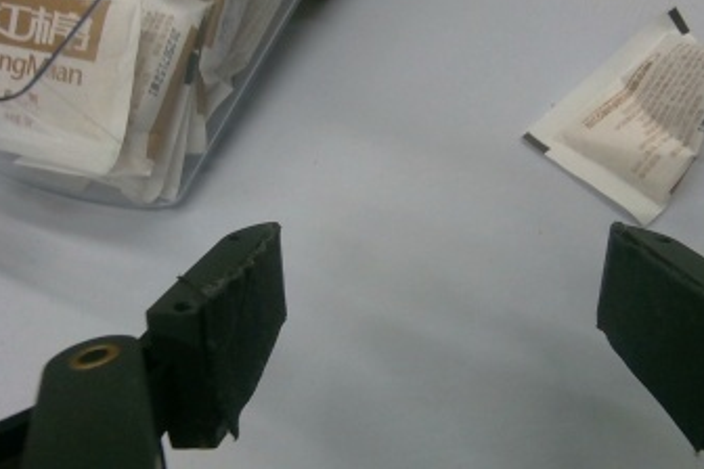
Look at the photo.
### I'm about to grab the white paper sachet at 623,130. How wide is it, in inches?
2 inches.

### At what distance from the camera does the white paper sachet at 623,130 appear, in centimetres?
15 centimetres.

